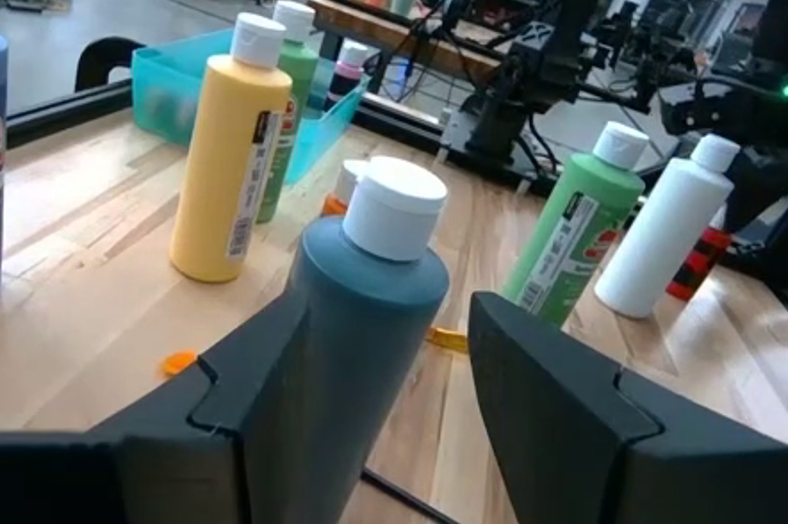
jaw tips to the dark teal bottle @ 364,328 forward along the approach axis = 51 mm.
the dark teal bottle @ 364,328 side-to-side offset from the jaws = 3 mm to the left.
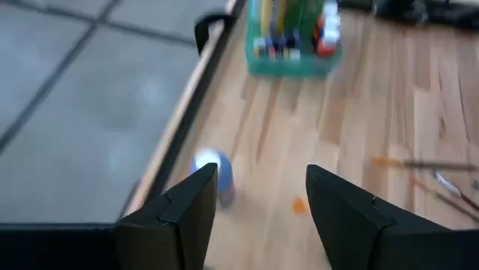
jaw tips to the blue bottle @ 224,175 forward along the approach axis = 149 mm.
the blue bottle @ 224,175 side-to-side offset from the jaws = 30 mm to the left.
